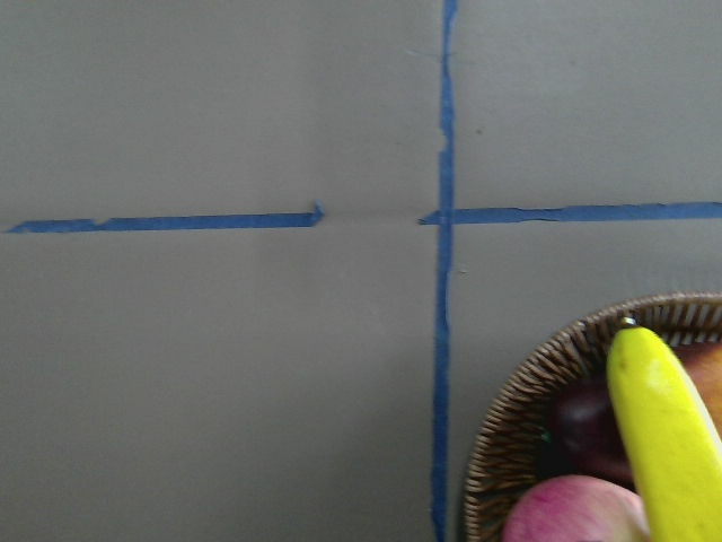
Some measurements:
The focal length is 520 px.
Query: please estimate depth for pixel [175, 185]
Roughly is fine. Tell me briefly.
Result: Looking through the camera, pixel [175, 185] is about 0.40 m away.
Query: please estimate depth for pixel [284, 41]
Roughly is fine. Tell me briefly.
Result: Looking through the camera, pixel [284, 41] is about 0.39 m away.
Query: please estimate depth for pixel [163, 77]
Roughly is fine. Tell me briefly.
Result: Looking through the camera, pixel [163, 77] is about 0.41 m away.
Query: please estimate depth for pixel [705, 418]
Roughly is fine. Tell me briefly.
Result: Looking through the camera, pixel [705, 418] is about 0.23 m away.
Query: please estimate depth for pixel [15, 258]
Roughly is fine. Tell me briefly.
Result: Looking through the camera, pixel [15, 258] is about 0.42 m away.
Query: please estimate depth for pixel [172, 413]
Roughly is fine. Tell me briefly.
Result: Looking through the camera, pixel [172, 413] is about 0.38 m away.
